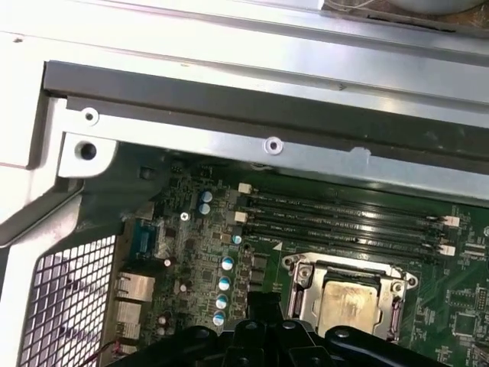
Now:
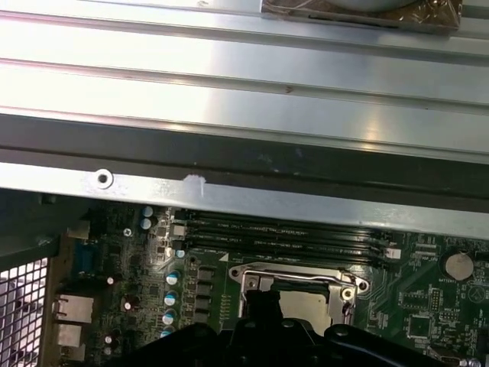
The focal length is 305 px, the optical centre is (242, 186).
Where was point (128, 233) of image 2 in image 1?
[185, 217]
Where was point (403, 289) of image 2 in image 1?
[451, 287]
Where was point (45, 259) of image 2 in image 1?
[113, 237]
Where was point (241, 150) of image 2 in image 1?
[407, 126]
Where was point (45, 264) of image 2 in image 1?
[113, 241]
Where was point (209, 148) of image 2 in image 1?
[378, 123]
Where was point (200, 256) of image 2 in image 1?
[254, 244]
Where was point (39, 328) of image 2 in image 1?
[104, 304]
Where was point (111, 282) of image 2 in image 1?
[167, 264]
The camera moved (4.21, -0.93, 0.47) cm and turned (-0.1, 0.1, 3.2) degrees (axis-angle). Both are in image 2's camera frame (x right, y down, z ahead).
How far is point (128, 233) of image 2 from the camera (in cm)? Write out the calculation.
Same point in image 1: (185, 217)
Lens distortion: small
Without the rotation = (185, 217) rotated by (0.1, -0.1, -3.2) degrees = (186, 220)
Parallax in x = 186 - 128 = 58 px
Pixels from centre = 186 - 242 = -56 px
Depth = (focal length × move right - pixels from centre × move ahead) / parallax = (305 × 4.21 - (-56) × 0.47) / 58 = (1284.05 - (-26.32)) / 58 = 1310.37 / 58 = 22.6 cm
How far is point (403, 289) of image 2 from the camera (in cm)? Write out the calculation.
Same point in image 1: (451, 287)
Lens distortion: small
Without the rotation = (451, 287) rotated by (0.1, -0.1, -3.2) degrees = (455, 275)
Parallax in x = 455 - 403 = 52 px
Pixels from centre = 455 - 242 = 213 px
Depth = (focal length × move right - pixels from centre × move ahead) / parallax = (305 × 4.21 - 213 × 0.47) / 52 = (1284.05 - 100.11) / 52 = 1183.94 / 52 = 22.8 cm
